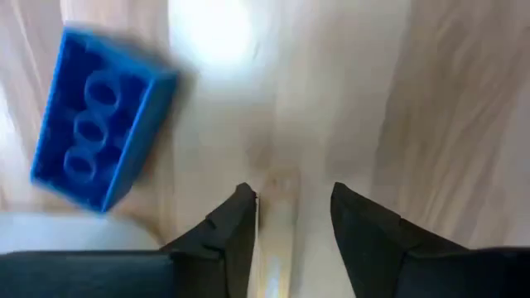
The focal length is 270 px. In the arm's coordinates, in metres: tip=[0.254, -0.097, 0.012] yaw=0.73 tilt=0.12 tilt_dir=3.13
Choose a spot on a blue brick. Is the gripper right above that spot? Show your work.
Blue brick: pixel (99, 116)
Where the gripper would land: (292, 186)
Error right in the image: about -0.069 m
Error up in the image: about 0.036 m
Image right, in the arm's axes = (cos(yaw), sin(yaw)) = (cos(0.73), sin(0.73)) = (0.745, 0.667)
Image up, in the arm's axes = (-sin(yaw), cos(yaw)) = (-0.667, 0.745)
Move = error right * image right + error up * image up = -0.069 * (0.745, 0.667) + 0.036 * (-0.667, 0.745) = (-0.075, -0.019) m
New position = tip + move = (0.254, -0.097) + (-0.075, -0.019) = (0.179, -0.116) m
Length of the move = sqrt((-0.075)^2 + (-0.019)^2) = 0.077 m
Lined up (within 0.02 m)? 0.077 >= 0.02, so no
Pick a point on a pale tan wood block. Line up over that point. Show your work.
Pale tan wood block: pixel (276, 236)
Where the gripper would land: (292, 186)
Error right in the image: about -0.008 m
Error up in the image: about -0.027 m
Image right, in the arm's axes = (cos(yaw), sin(yaw)) = (cos(0.73), sin(0.73)) = (0.745, 0.667)
Image up, in the arm's axes = (-sin(yaw), cos(yaw)) = (-0.667, 0.745)
Move = error right * image right + error up * image up = -0.008 * (0.745, 0.667) + (-0.027) * (-0.667, 0.745) = (0.012, -0.025) m
New position = tip + move = (0.254, -0.097) + (0.012, -0.025) = (0.266, -0.122) m
Length of the move = sqrt(0.012^2 + (-0.025)^2) = 0.028 m
Lined up to begin with (within 0.02 m)? 0.028 >= 0.02, so no
